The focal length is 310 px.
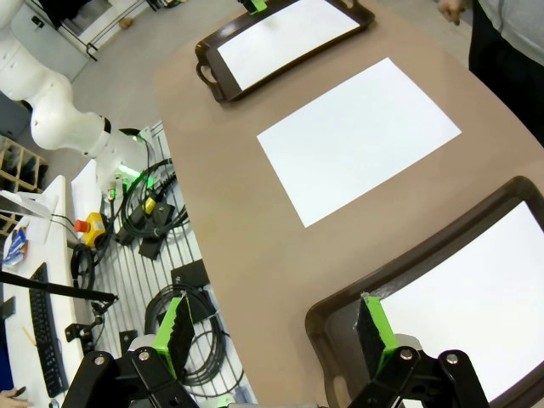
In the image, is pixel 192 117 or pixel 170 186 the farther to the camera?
pixel 170 186

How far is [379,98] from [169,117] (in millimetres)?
479

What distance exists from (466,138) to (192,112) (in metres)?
0.562

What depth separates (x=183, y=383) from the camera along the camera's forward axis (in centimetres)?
59.4

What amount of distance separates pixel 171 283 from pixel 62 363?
1.558 ft

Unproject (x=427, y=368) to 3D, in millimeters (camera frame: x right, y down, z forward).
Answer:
(52, 53, 86)

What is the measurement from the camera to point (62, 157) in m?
2.569

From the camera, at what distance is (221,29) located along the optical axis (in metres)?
0.705

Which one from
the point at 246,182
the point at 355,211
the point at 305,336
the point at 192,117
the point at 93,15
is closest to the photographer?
the point at 305,336

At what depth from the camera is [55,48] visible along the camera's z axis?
2.859 meters

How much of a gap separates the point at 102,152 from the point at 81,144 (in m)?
0.075

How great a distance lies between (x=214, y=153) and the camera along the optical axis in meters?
0.589

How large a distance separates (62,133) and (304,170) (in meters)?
0.561

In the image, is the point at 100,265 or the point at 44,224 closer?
the point at 100,265

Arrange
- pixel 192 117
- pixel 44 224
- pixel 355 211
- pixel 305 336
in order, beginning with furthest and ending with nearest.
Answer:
pixel 44 224, pixel 192 117, pixel 355 211, pixel 305 336

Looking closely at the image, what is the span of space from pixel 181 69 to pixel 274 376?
2.491 feet

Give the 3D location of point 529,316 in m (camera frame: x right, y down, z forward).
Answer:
(0.344, 0.142, 0.293)

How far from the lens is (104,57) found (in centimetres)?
309.7

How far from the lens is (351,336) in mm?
383

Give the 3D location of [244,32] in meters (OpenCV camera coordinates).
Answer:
(-0.078, -0.457, 0.690)

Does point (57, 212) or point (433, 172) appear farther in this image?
point (57, 212)

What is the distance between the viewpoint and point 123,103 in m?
2.411

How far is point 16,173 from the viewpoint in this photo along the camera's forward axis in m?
2.375
